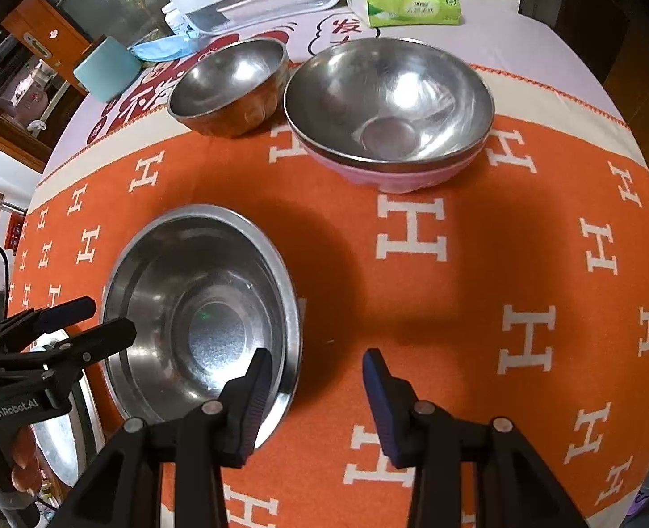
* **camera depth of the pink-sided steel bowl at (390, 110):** 16 cm
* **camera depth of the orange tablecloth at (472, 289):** 15 cm
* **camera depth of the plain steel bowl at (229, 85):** 20 cm
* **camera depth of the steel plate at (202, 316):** 18 cm
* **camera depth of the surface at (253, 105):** 17 cm
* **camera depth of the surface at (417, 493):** 4 cm
